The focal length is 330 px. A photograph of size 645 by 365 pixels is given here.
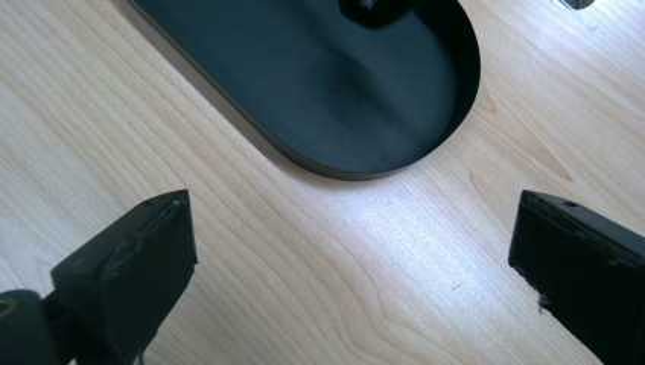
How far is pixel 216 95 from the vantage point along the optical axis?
0.224m

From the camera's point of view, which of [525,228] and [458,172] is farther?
[458,172]

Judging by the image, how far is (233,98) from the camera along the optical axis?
0.686 ft

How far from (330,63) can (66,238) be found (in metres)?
0.204

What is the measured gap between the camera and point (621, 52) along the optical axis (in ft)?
0.840

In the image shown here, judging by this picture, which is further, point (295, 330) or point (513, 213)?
point (513, 213)

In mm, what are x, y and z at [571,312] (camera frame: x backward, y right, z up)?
(-71, 54, -28)

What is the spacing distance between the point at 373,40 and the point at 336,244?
5.84 inches

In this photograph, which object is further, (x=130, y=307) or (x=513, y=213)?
(x=513, y=213)

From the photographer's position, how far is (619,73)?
0.829ft

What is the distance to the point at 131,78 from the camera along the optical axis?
222mm

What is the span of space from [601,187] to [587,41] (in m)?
0.116

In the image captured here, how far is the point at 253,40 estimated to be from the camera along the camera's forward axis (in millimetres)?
233

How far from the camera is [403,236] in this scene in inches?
8.52

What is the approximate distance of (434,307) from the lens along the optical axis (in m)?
0.209

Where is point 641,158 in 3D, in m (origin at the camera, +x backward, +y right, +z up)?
(-0.241, 0.234, 0.017)

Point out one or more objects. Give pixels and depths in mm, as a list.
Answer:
- tray (457, 114): 225 mm

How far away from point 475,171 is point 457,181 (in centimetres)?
1.6
